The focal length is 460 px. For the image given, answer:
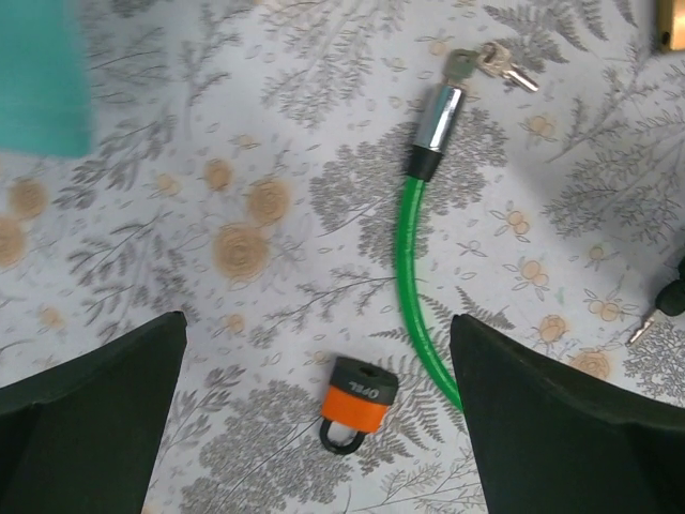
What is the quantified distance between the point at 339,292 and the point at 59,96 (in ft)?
0.760

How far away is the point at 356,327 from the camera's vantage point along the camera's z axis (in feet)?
1.068

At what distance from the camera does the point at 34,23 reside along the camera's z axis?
9.7cm

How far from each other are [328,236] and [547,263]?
0.148 metres

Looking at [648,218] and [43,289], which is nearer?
[648,218]

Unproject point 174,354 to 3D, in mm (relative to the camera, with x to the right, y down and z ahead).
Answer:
(-51, 30, 137)

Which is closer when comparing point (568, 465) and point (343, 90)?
point (568, 465)

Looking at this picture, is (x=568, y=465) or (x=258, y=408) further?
(x=258, y=408)

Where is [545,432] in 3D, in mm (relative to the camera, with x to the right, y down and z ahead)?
(38, 33, 87)

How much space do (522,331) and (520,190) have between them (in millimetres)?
96

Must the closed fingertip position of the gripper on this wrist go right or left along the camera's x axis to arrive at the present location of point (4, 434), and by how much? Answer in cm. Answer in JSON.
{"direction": "left", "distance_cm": 4.0}

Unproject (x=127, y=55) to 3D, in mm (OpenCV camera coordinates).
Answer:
(-144, -135, 302)

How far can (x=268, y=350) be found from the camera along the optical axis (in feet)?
1.088

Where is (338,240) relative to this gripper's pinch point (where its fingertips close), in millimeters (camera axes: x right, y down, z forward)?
(5, -32, 167)

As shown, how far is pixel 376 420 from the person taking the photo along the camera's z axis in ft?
1.036

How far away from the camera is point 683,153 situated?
296 millimetres

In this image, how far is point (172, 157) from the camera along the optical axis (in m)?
0.312

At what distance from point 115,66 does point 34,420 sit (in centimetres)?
29.9

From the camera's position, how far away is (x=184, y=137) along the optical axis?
309mm

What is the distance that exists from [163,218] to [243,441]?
177 mm

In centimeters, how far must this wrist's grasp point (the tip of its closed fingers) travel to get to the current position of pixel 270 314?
18.5

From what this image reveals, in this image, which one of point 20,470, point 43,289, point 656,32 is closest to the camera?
point 20,470

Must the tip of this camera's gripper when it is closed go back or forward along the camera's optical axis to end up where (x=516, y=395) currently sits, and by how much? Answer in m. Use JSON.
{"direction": "back", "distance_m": 0.049}

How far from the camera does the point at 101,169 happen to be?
0.316m

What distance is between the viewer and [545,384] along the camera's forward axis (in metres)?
0.088

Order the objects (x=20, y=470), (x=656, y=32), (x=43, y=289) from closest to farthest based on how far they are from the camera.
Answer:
(x=20, y=470) < (x=656, y=32) < (x=43, y=289)

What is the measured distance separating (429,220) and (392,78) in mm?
94
